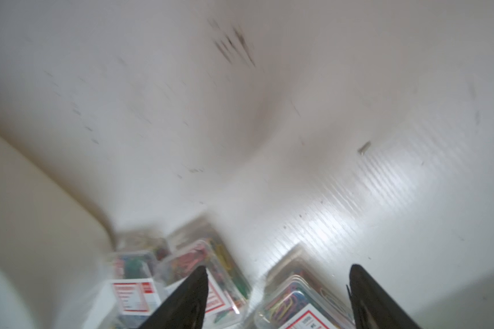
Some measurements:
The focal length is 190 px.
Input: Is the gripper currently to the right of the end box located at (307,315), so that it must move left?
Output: No
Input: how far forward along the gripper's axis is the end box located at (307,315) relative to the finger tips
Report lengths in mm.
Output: 27
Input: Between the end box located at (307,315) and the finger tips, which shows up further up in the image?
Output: The finger tips
